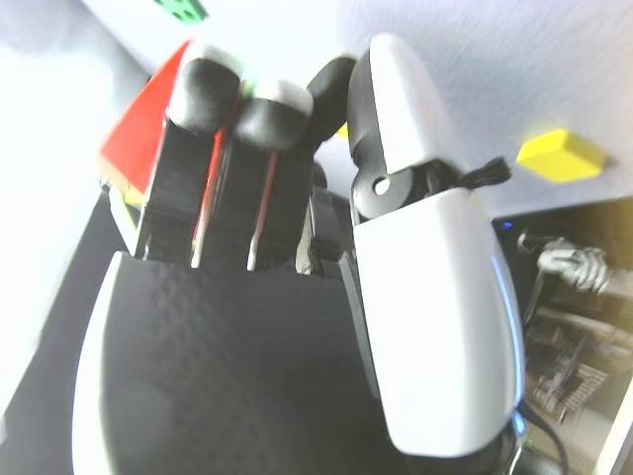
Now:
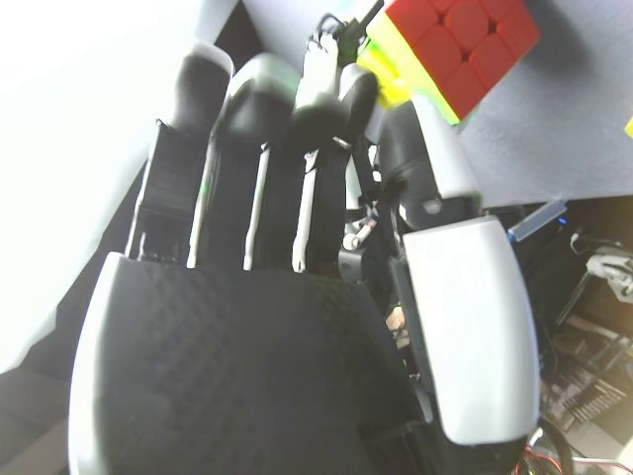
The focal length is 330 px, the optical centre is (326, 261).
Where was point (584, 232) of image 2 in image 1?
[529, 231]
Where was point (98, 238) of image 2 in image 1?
[38, 336]
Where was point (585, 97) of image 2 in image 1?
[476, 137]
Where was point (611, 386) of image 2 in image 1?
[593, 368]
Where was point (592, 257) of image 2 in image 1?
[542, 254]
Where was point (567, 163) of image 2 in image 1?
[483, 189]
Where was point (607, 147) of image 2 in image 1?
[511, 174]
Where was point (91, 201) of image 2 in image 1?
[23, 301]
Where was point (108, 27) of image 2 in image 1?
[14, 132]
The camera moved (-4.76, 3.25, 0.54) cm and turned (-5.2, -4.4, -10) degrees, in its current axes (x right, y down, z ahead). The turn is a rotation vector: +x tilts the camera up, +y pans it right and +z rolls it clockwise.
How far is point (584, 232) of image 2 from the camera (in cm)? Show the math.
Match in image 1: (529, 231)
Lens distortion: too large to triangulate
Estimated depth ≈ 121.6 cm
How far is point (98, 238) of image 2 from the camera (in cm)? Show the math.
Match in image 1: (38, 336)
Lens distortion: too large to triangulate
Estimated depth ≈ 56.9 cm
